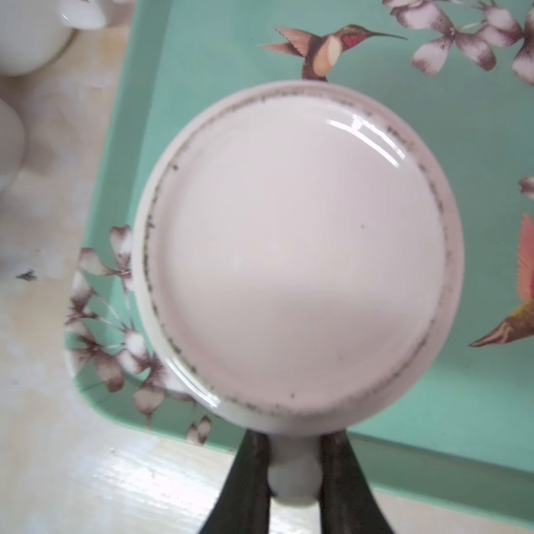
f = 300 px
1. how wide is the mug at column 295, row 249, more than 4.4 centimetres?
yes
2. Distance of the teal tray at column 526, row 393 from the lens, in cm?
14.3 centimetres
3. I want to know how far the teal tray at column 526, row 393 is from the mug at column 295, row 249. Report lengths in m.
0.146 metres
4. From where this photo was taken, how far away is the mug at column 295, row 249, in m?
0.074 metres
